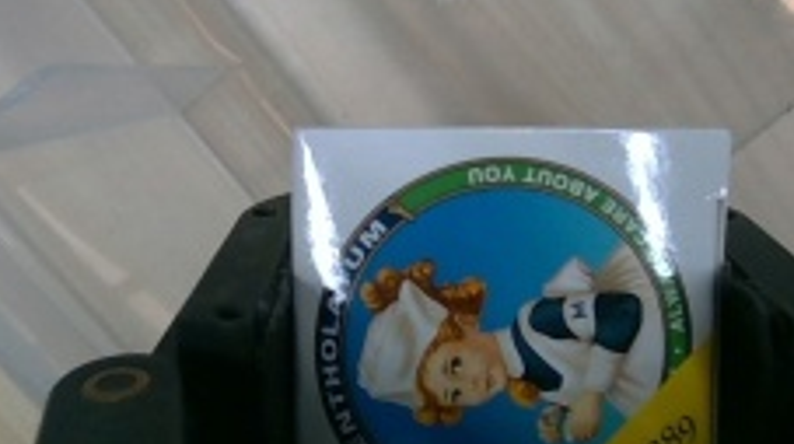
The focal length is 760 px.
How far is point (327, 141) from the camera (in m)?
0.082
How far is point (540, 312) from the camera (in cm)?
8.0
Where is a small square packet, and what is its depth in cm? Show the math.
Location: (508, 249)
Edge pixels: (300, 347), (713, 351)
Apparent size = sqrt((713 - 300)^2 + (351 - 347)^2) = 413 px
True size: about 4.4 cm
Depth = focal length * true size / apparent size = 760 * 4.4 / 413 = 8.1 cm
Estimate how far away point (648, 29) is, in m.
0.182
